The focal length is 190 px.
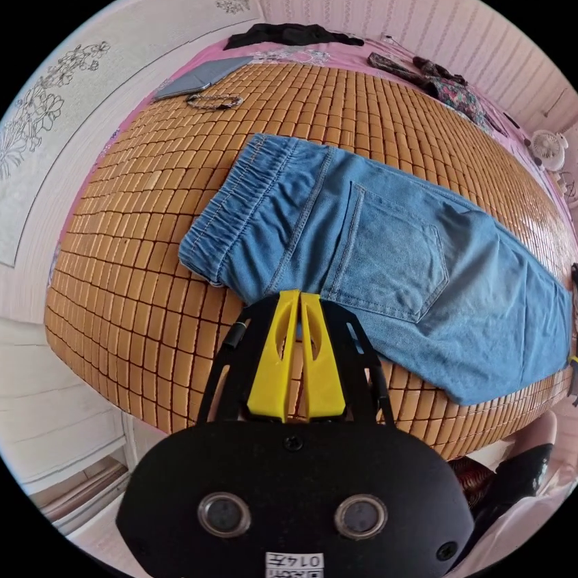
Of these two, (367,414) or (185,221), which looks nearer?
(367,414)

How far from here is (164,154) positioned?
22.6 centimetres

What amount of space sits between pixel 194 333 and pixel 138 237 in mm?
150

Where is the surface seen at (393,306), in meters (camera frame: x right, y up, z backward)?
(0.104, -0.017, -0.174)

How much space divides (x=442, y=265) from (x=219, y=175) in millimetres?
293

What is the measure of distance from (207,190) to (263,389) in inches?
9.10

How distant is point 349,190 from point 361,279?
0.104 meters

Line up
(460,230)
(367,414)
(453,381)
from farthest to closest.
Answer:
(460,230) → (453,381) → (367,414)

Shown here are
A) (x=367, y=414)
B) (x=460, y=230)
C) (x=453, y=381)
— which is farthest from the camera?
(x=460, y=230)

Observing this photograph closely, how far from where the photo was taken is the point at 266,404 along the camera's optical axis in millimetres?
61

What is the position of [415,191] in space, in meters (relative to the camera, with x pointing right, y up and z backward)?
(0.162, 0.127, -0.197)

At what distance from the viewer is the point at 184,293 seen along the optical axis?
187mm

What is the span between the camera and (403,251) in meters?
0.182

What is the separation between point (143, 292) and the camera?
7.41 inches

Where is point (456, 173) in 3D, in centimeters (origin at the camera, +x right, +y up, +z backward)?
(27.3, 19.4, -20.8)

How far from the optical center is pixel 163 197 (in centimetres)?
20.9

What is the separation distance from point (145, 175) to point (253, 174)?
186 mm

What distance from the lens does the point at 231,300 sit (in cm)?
18.4

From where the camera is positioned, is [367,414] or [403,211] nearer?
[367,414]

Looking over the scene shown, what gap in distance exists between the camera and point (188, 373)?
17.2 cm

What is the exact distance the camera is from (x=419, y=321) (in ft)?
0.560

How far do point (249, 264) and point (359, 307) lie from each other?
4.39 inches

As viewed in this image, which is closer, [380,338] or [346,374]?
[346,374]
